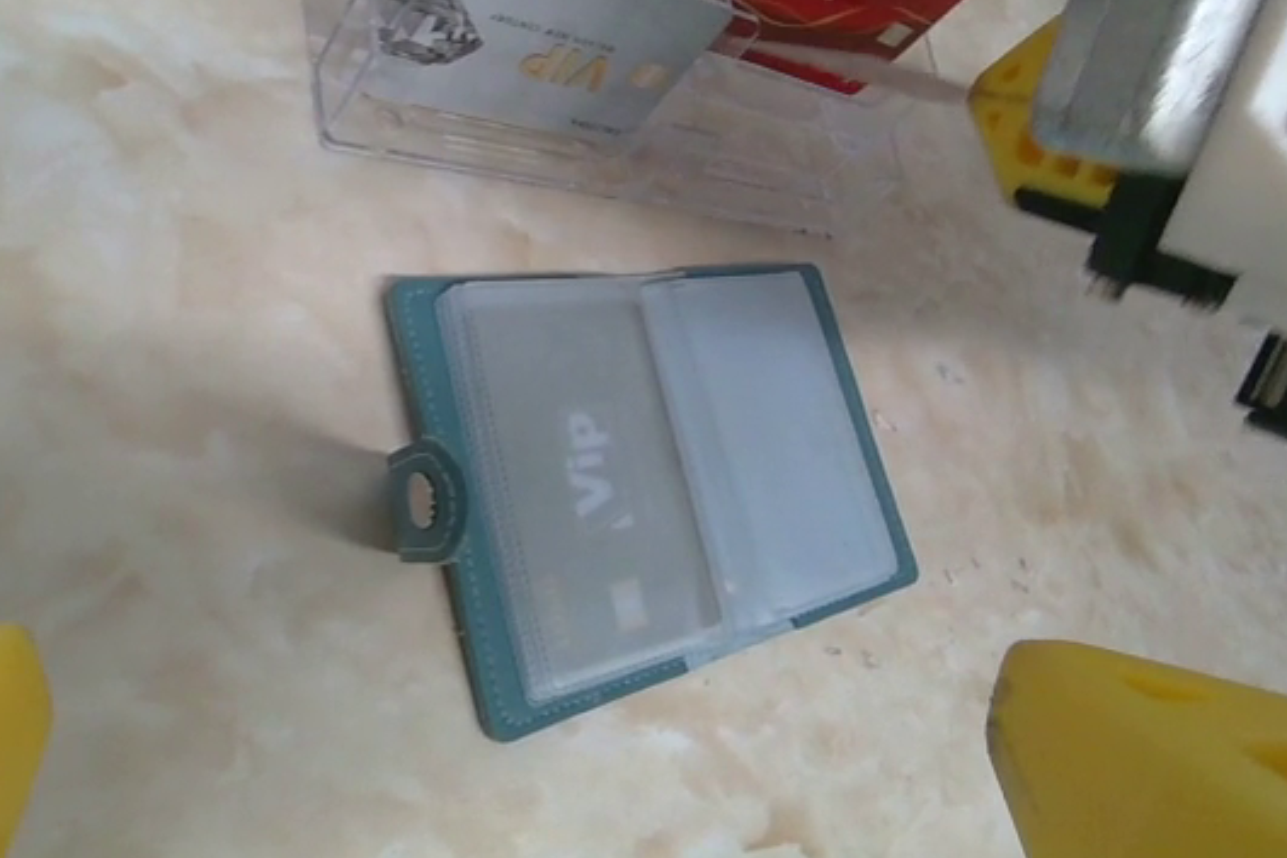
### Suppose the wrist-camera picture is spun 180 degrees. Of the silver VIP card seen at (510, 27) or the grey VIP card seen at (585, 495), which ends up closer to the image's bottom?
the silver VIP card

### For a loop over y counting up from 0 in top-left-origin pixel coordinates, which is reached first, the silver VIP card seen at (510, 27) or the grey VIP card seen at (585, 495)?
the silver VIP card

